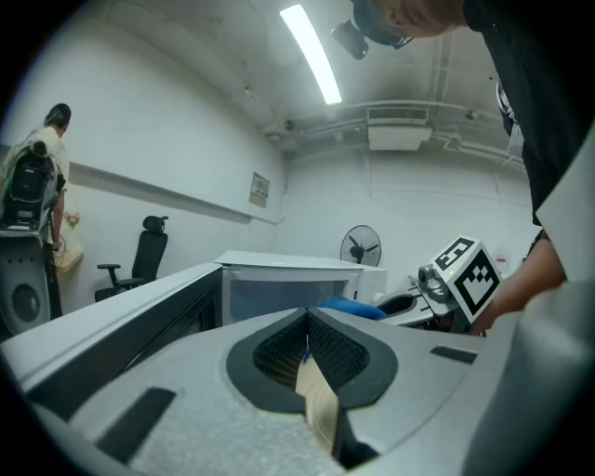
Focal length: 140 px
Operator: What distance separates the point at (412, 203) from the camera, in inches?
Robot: 76.6
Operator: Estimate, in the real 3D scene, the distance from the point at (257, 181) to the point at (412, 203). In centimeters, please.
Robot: 270.1
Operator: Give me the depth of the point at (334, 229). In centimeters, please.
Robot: 249.2
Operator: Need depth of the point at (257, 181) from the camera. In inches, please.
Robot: 95.0
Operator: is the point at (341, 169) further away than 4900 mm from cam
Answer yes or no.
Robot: no
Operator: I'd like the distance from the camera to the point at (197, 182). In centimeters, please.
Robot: 146.6
